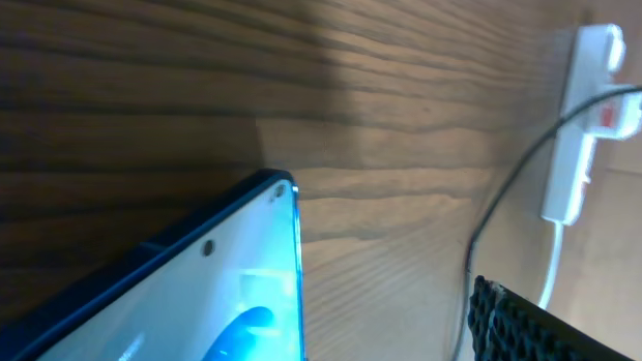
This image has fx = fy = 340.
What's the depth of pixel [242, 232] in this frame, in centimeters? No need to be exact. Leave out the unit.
9
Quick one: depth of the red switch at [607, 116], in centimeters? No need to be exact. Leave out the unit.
31
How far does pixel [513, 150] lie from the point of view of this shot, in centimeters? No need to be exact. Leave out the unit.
27
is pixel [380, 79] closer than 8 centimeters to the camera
No
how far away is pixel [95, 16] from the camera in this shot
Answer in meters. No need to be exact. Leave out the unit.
0.07
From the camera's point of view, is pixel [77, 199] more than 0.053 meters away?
Yes
